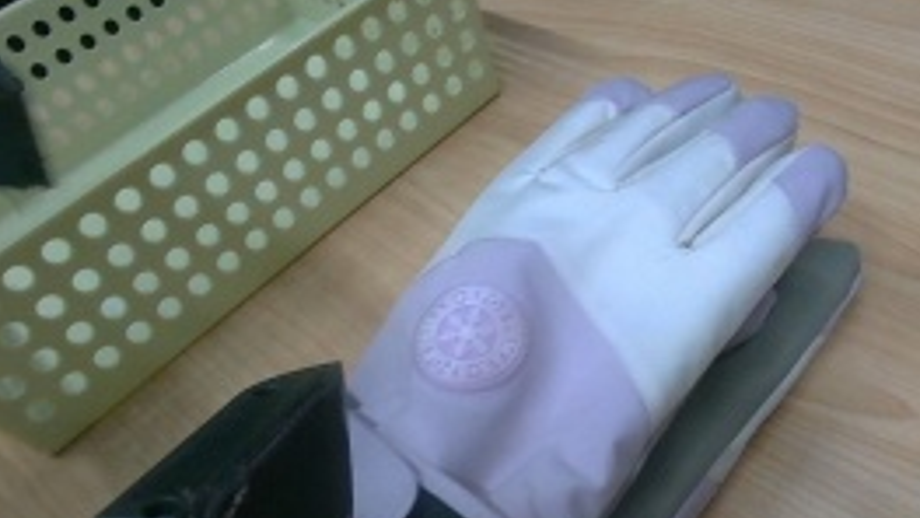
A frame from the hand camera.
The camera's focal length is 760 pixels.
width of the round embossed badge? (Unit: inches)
1.1
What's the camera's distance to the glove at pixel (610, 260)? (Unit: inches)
8.0
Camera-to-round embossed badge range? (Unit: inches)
7.6
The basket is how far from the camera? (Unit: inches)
11.2
